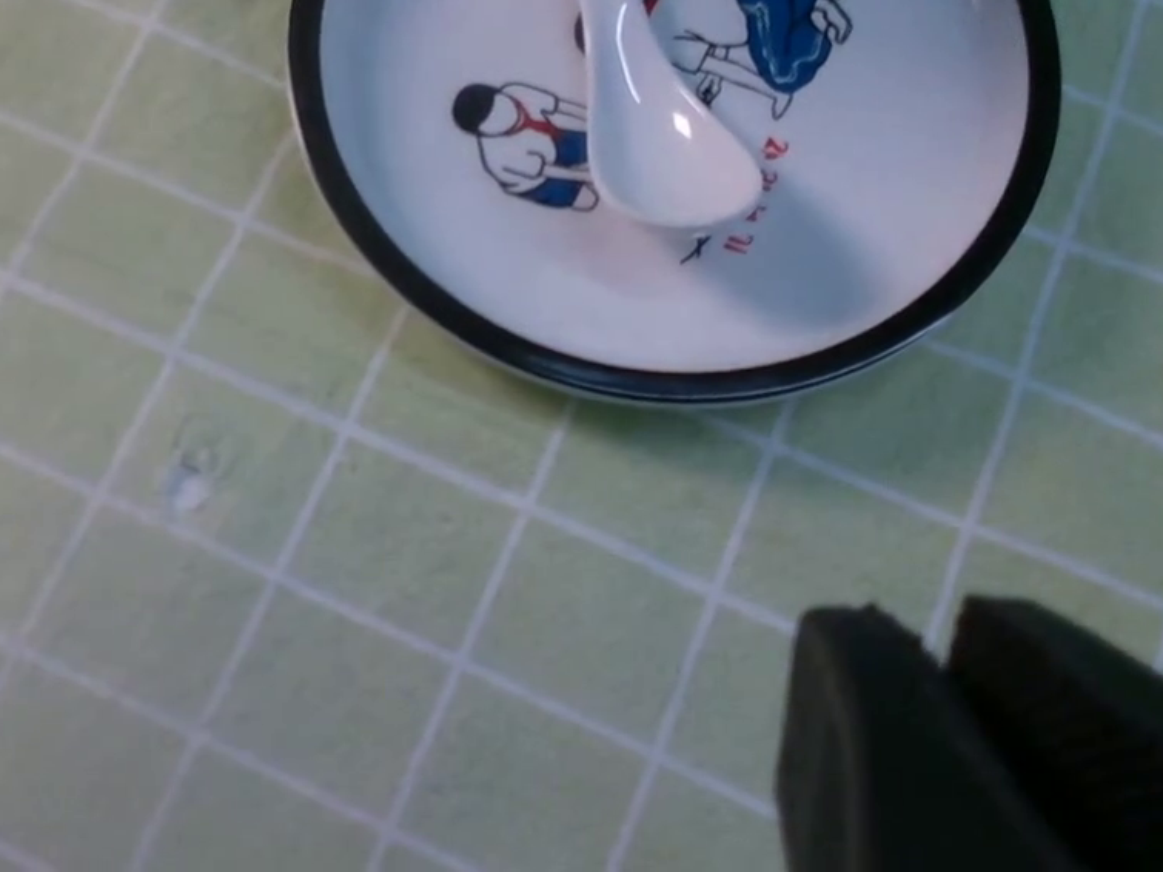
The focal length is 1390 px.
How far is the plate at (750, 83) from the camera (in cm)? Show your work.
Actual span ~ 18.7 cm
Opposite edges: (293, 83), (1059, 83)
Apparent span = 1059 - 293 = 766 px
Depth = focal length * actual span / apparent span = 1390 * 18.7 / 766 = 33.9 cm
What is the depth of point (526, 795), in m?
0.31
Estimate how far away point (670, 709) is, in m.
0.32
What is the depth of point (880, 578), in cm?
32.5
